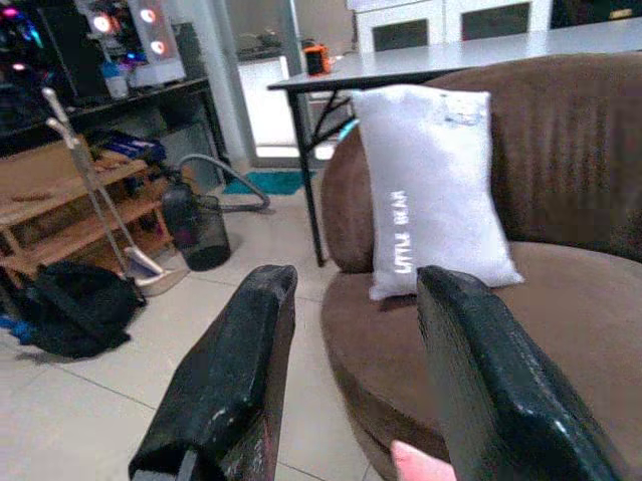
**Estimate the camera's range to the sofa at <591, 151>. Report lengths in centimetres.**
~78.7 cm

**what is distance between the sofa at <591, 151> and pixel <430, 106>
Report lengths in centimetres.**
~33.5 cm

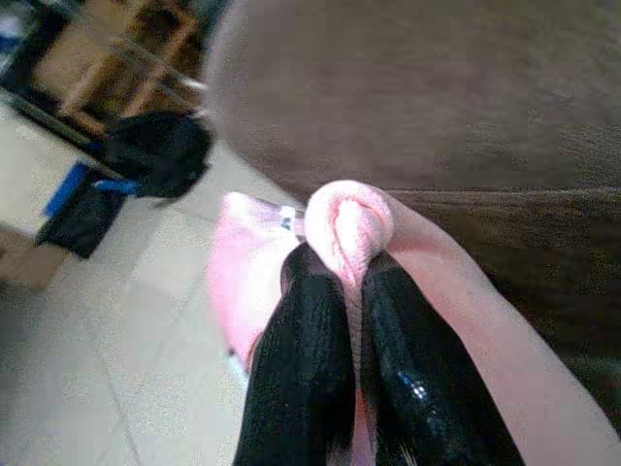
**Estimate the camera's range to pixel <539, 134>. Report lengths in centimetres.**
~12.7 cm

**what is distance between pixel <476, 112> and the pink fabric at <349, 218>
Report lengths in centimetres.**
~8.2 cm

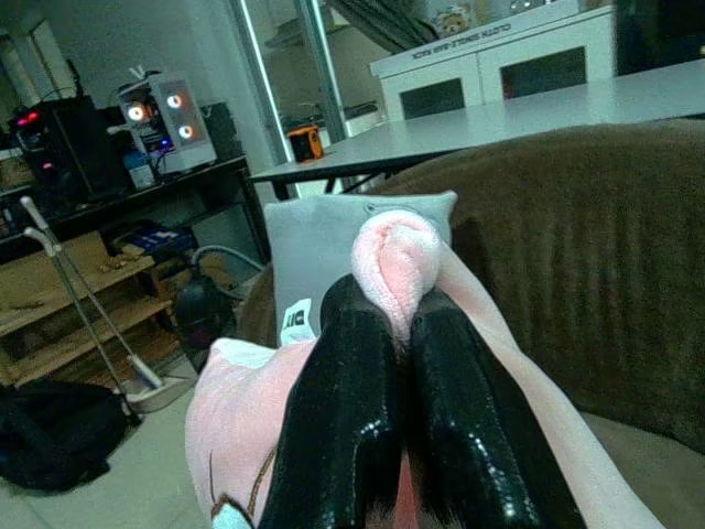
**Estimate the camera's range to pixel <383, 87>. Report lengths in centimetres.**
~154.0 cm

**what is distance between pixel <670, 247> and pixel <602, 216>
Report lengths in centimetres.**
~8.4 cm

